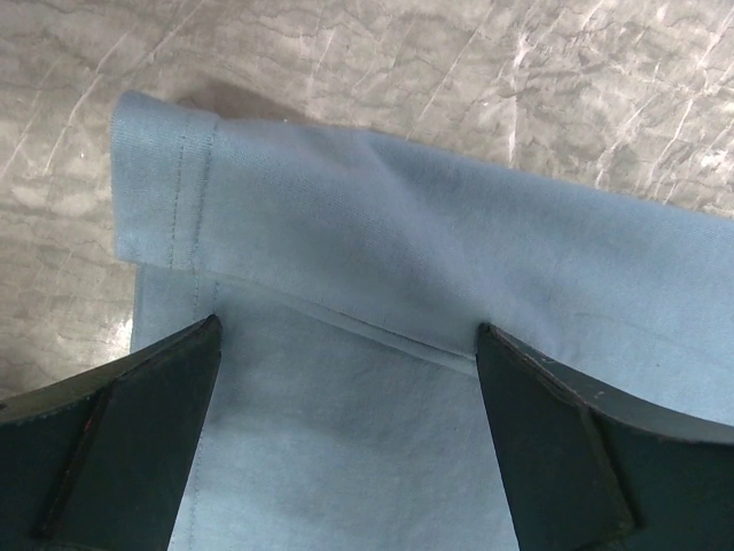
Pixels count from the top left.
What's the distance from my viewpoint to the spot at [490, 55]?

14.6 cm.

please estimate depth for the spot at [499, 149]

The camera is 15.2 cm from the spot at [499, 149].

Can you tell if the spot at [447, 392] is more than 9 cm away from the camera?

Yes

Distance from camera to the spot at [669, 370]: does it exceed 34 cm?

No

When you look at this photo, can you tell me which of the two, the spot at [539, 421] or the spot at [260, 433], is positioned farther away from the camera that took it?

I think the spot at [260, 433].

